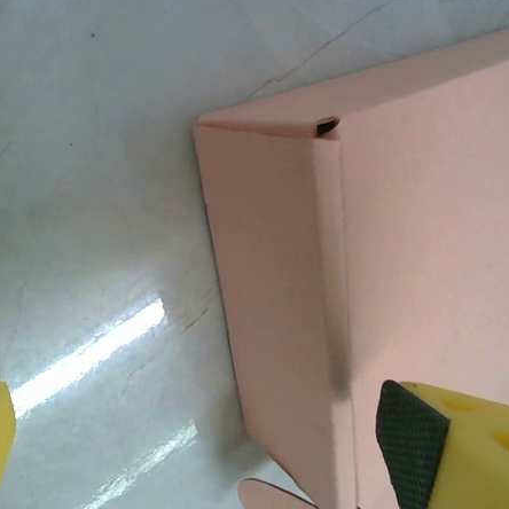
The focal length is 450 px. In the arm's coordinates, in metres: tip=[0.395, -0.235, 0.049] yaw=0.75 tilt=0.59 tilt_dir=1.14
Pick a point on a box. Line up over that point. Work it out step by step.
Box: at (430, 268)
Where the gripper would land: (137, 347)
Gap right in the picture ~ 0.055 m
Gap up in the picture ~ 0.024 m
Picture right, in the arm's axes = (cos(yaw), sin(yaw)) = (cos(0.75), sin(0.75)) = (0.732, 0.682)
Picture up, in the arm's axes = (-sin(yaw), cos(yaw)) = (-0.682, 0.732)
Move = gap right * picture right + gap up * picture up = 0.055 * (0.732, 0.682) + 0.024 * (-0.682, 0.732) = (0.024, 0.055) m
Target = tip + move = (0.395, -0.235) + (0.024, 0.055) = (0.419, -0.180) m
Length of the move = sqrt(0.024**2 + 0.055**2) = 0.060 m
Lined up already (within 0.02 m)? 0.060 >= 0.02, so no
